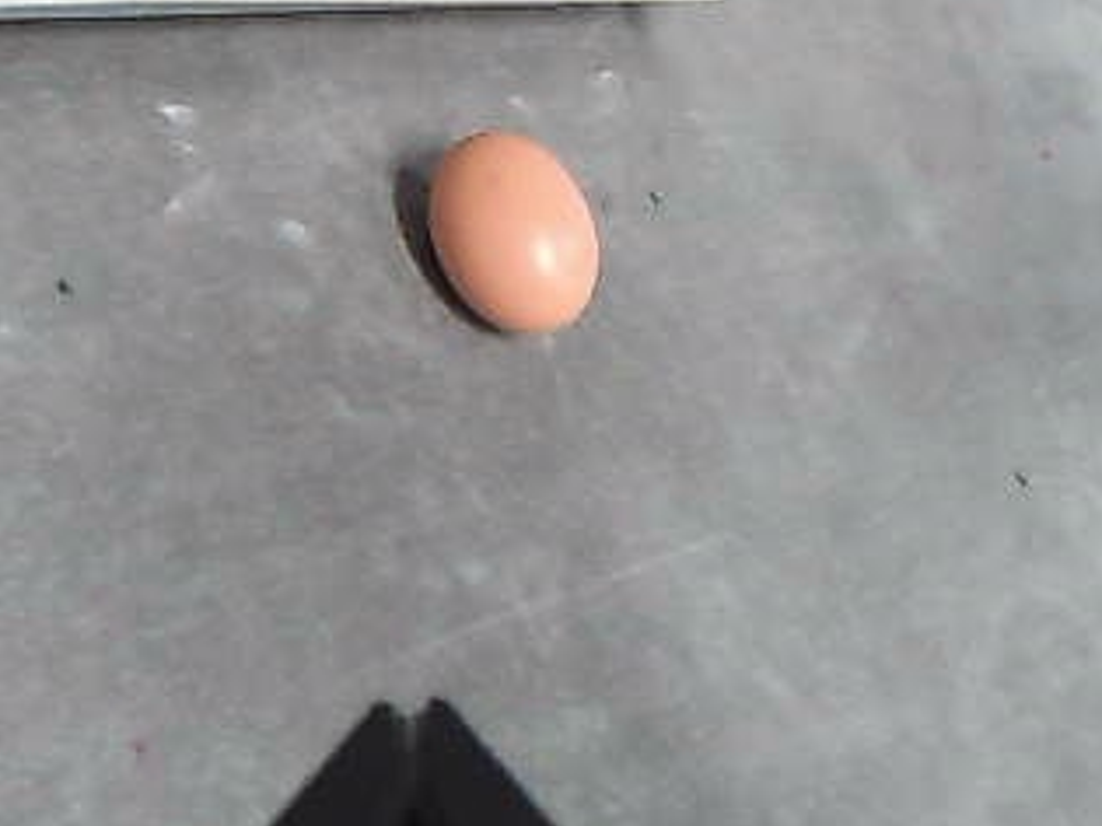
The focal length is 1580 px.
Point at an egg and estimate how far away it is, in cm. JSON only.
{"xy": [509, 211], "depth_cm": 43.2}
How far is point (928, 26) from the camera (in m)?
0.68
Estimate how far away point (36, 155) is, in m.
0.39
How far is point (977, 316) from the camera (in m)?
0.59
